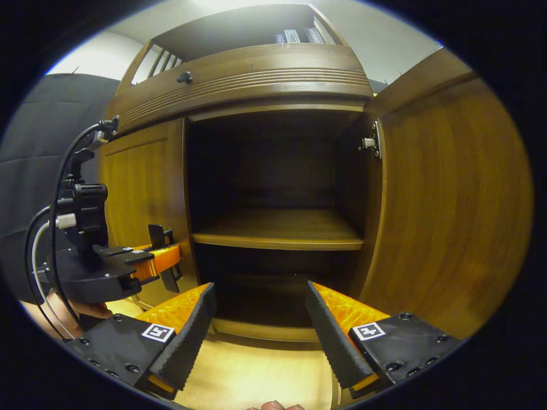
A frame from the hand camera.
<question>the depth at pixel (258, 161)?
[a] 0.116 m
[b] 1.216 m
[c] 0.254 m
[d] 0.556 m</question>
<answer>[d] 0.556 m</answer>
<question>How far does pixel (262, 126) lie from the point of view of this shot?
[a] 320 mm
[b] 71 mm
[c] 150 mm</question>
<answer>[a] 320 mm</answer>
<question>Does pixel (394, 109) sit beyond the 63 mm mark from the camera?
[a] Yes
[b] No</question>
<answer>[a] Yes</answer>
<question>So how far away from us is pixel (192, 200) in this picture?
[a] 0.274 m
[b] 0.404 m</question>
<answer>[a] 0.274 m</answer>
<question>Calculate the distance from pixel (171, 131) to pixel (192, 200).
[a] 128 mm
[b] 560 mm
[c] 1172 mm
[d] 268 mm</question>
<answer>[a] 128 mm</answer>
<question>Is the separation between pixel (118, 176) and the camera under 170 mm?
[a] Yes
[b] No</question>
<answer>[b] No</answer>
